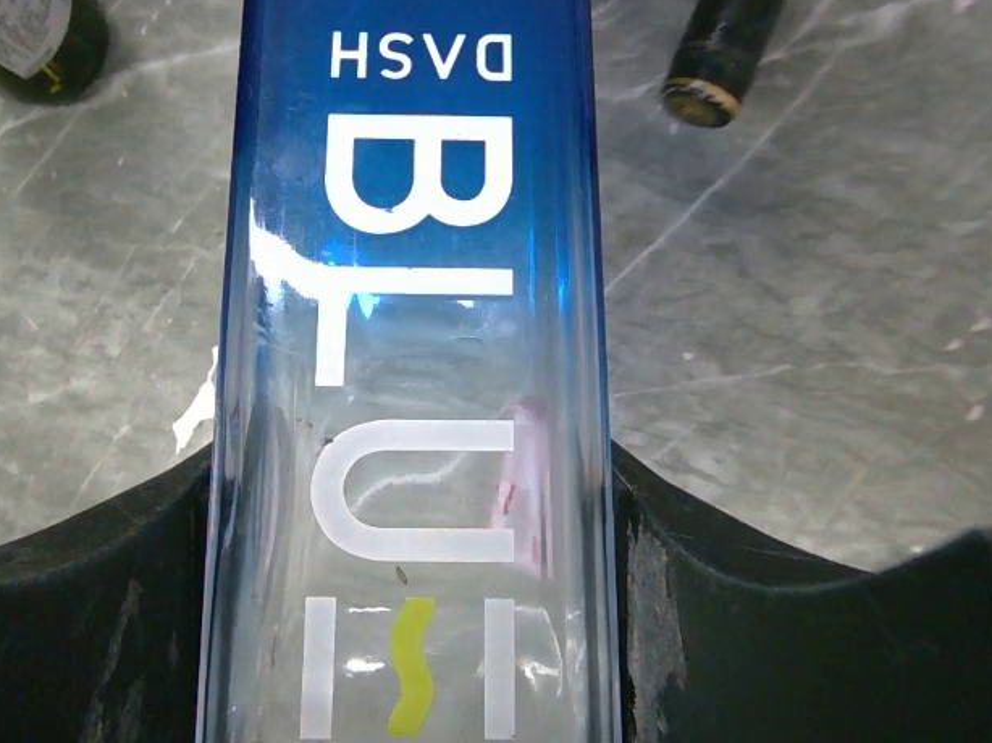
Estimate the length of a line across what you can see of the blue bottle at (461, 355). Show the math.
Physical size ~ 5.7 cm
Opposite edges: (218, 355), (605, 355)
Size in pixels = 605 - 218 = 387 px
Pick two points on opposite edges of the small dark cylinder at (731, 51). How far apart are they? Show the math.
Physical size ~ 2.7 cm
Opposite edges: (685, 32), (758, 62)
Size in pixels = sqrt((758 - 685)**2 + (62 - 32)**2) = 79 px
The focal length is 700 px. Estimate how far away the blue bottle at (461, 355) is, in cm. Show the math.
Distance from the camera = focal length * physical size / size in pixels = 700 * 5.7 / 387 = 10.3 cm
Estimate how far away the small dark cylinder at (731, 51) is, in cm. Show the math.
Distance from the camera = focal length * physical size / size in pixels = 700 * 2.7 / 79 = 23.9 cm
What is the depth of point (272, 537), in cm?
9.7
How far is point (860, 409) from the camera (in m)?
0.319
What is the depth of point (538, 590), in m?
0.096
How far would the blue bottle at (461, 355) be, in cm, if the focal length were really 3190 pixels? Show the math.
Distance from the camera = focal length * physical size / size in pixels = 3190 * 5.7 / 387 = 47.0 cm
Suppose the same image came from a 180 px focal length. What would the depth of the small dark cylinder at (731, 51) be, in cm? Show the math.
Distance from the camera = focal length * physical size / size in pixels = 180 * 2.7 / 79 = 6.2 cm
